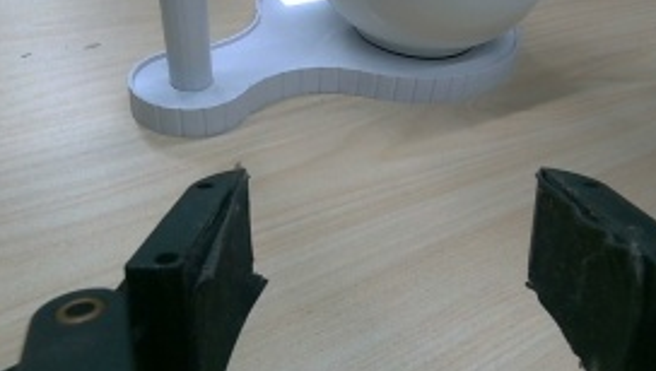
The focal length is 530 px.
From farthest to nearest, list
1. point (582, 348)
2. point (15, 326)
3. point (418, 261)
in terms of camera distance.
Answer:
1. point (418, 261)
2. point (15, 326)
3. point (582, 348)

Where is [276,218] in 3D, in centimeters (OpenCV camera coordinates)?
(-2.0, 1.3, 20.8)

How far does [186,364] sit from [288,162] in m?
0.165

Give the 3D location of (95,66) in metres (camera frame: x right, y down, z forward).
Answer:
(-0.124, -0.064, 0.282)

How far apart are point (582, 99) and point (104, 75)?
267 millimetres

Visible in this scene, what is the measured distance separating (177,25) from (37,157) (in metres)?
0.081

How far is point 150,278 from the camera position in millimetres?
70

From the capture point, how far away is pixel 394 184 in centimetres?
22.9

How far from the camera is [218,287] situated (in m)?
0.080

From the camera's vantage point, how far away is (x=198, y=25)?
0.758ft

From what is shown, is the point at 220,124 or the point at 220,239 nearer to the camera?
the point at 220,239

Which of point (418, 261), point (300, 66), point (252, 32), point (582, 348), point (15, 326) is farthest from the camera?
point (252, 32)

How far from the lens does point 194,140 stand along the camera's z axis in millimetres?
240

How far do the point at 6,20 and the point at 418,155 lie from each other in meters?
0.255

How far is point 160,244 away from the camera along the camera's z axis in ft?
0.249

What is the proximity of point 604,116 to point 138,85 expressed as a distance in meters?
0.249

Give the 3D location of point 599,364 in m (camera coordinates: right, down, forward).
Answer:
(0.041, 0.027, 0.078)

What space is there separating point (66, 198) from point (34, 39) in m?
0.143

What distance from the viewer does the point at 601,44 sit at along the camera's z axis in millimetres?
363

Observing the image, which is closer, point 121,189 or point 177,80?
point 121,189

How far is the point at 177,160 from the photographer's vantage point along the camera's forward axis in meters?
0.229

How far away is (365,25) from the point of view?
27.3cm

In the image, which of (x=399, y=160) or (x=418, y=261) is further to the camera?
(x=399, y=160)
